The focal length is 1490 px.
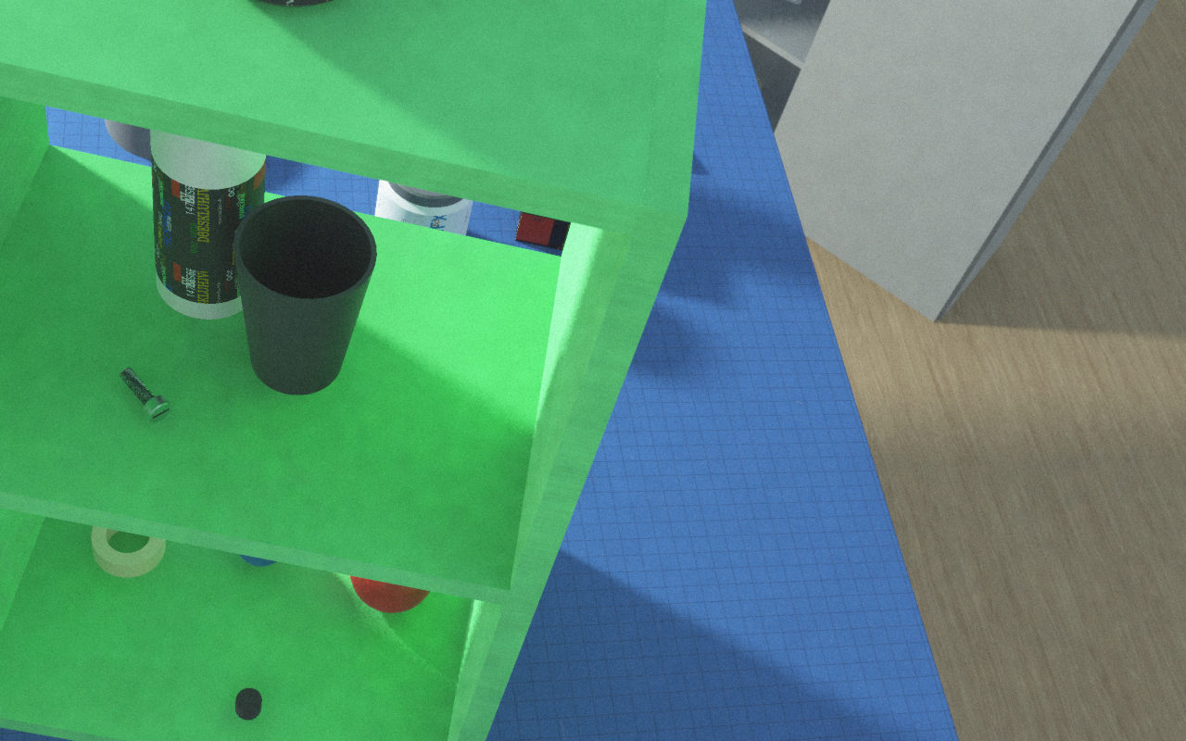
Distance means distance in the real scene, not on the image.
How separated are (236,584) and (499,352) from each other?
34.9 centimetres

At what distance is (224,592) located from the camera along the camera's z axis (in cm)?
112.1

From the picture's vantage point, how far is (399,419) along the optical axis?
867 mm

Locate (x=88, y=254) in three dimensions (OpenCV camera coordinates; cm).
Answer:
(-30.1, -6.9, 89.0)

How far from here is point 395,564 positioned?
811 millimetres

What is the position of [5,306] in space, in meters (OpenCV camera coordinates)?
(-0.337, -0.037, 0.856)

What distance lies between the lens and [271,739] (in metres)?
1.062

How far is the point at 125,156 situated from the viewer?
1.373 meters

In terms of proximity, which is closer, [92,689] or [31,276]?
[31,276]

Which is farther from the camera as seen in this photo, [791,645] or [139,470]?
[791,645]

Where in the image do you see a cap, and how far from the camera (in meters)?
[248, 703], 1.059 meters

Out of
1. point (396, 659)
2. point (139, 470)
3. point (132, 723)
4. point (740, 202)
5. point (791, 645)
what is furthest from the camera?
point (740, 202)

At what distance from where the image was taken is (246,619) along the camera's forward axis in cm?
111.2

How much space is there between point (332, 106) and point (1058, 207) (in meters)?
2.655

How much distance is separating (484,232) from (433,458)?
582 millimetres

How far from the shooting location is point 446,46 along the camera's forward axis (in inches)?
23.55

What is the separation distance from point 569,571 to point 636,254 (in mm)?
659

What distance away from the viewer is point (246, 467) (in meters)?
0.827
